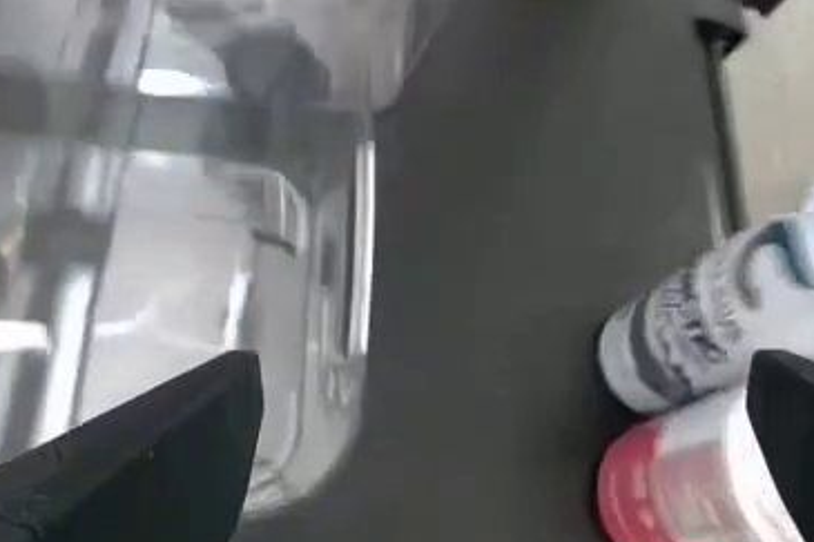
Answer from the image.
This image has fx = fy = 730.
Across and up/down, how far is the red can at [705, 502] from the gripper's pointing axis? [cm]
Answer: Aligning the claw with the red can at [705, 502] in gripper coordinates takes 7.7 cm to the right and 10.3 cm down.
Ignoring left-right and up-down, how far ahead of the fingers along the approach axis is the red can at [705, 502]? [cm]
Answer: 10.3 cm ahead.
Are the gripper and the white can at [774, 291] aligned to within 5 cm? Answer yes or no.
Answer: no
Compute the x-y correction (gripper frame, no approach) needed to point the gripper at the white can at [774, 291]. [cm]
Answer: Move 9.4 cm to the right and 3.1 cm down.
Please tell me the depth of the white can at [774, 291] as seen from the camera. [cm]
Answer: 22.8 cm from the camera.
